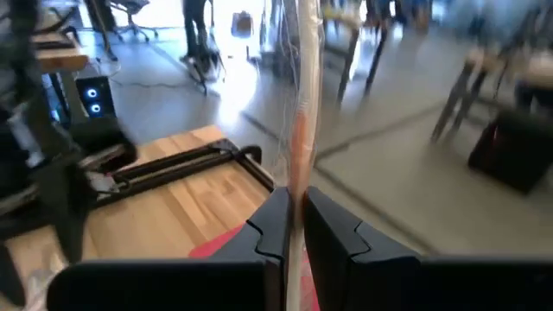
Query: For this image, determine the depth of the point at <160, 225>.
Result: 0.54 m.
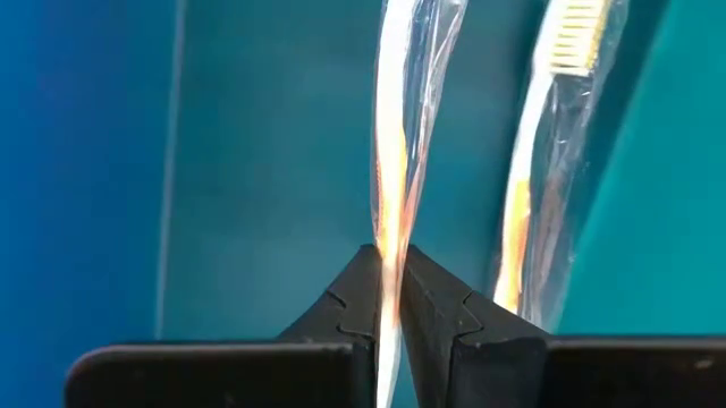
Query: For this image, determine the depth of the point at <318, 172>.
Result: 0.15 m.
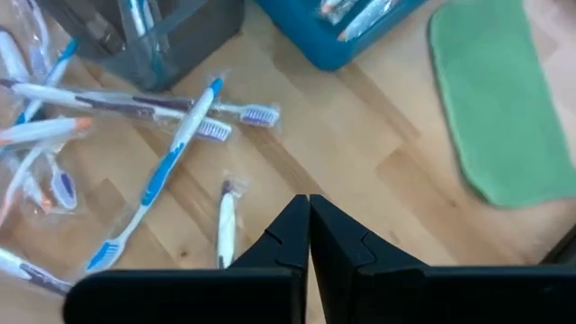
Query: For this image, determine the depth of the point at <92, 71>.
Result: 0.26 m.
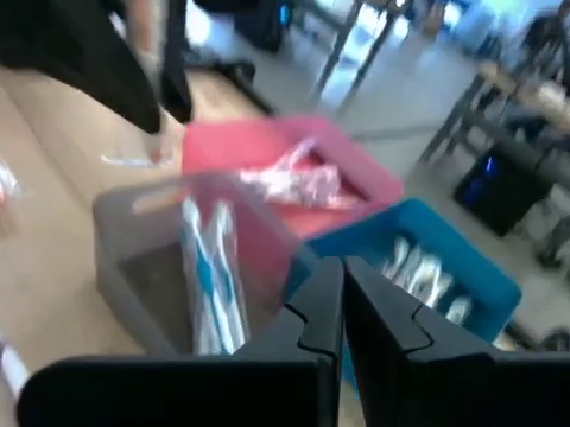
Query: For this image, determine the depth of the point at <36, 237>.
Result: 0.34 m.
